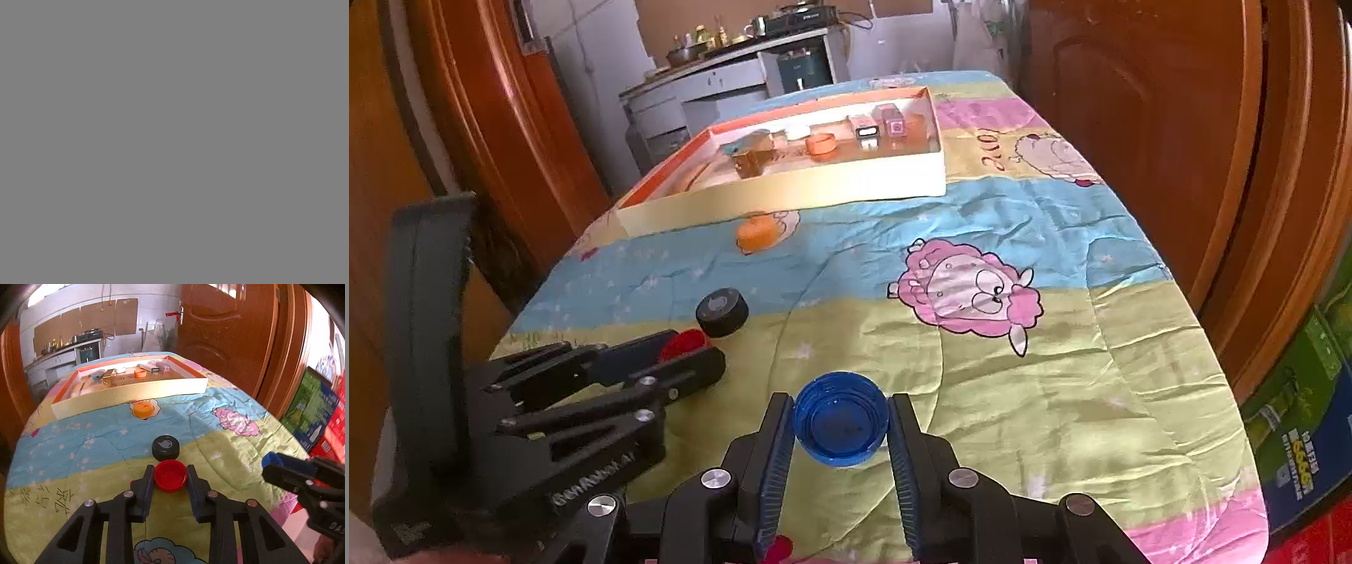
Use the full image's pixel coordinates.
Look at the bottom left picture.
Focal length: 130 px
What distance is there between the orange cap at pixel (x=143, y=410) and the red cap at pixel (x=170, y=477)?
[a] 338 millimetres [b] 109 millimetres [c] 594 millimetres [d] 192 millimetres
b
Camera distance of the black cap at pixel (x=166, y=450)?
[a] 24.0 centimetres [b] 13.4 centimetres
b
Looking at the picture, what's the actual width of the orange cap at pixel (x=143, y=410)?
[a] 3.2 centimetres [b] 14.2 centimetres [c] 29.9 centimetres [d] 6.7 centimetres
a
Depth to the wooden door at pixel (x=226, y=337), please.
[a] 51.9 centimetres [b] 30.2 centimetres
a
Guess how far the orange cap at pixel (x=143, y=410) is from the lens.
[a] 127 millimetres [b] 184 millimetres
b
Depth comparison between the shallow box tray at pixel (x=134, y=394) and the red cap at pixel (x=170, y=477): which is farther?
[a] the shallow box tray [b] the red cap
a
